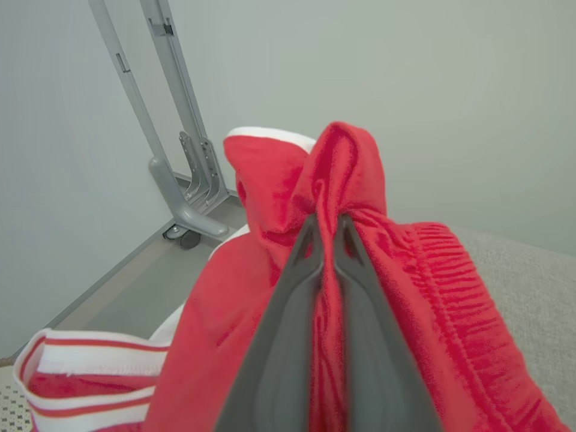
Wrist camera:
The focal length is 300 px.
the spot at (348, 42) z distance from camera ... 47 centimeters.
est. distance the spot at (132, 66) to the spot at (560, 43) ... 72 centimeters.
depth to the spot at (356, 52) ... 47 centimeters.
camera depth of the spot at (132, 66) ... 60 centimeters.
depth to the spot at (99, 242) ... 66 centimeters.
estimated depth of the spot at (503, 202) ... 49 centimeters.
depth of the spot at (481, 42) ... 37 centimeters.
